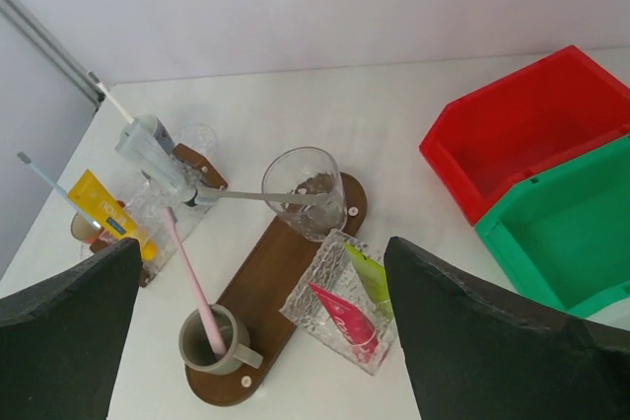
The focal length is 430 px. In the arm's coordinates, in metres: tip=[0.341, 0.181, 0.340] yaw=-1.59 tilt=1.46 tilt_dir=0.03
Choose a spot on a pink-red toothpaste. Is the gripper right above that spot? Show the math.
Pink-red toothpaste: pixel (355, 326)
Spot straight below the gripper: (397, 383)
Gap right in the picture ≈ -0.015 m
Gap up in the picture ≈ 0.029 m
Picture right, in the arm's axes = (cos(yaw), sin(yaw)) = (cos(-1.59), sin(-1.59)) = (-0.019, -1.000)
Picture up, in the arm's axes = (-sin(yaw), cos(yaw)) = (1.000, -0.019)
Move = gap right · picture right + gap up · picture up = -0.015 · (-0.019, -1.000) + 0.029 · (1.000, -0.019) = (0.029, 0.014) m
Goal = tip + move = (0.341, 0.181) + (0.029, 0.014) = (0.370, 0.195) m
Length of the move = √(0.029² + 0.014²) = 0.032 m
Lined up (within 0.02 m)? 0.032 ≥ 0.02, so no
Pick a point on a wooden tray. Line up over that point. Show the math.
Wooden tray: pixel (262, 284)
Spot straight below the gripper: (397, 383)
Gap right in the picture ≈ -0.134 m
Gap up in the picture ≈ 0.113 m
Picture right, in the arm's axes = (cos(yaw), sin(yaw)) = (cos(-1.59), sin(-1.59)) = (-0.019, -1.000)
Picture up, in the arm's axes = (-sin(yaw), cos(yaw)) = (1.000, -0.019)
Move = gap right · picture right + gap up · picture up = -0.134 · (-0.019, -1.000) + 0.113 · (1.000, -0.019) = (0.116, 0.132) m
Goal = tip + move = (0.341, 0.181) + (0.116, 0.132) = (0.457, 0.313) m
Length of the move = √(0.116² + 0.132²) = 0.176 m
Lined up already (within 0.02 m)? 0.176 ≥ 0.02, so no
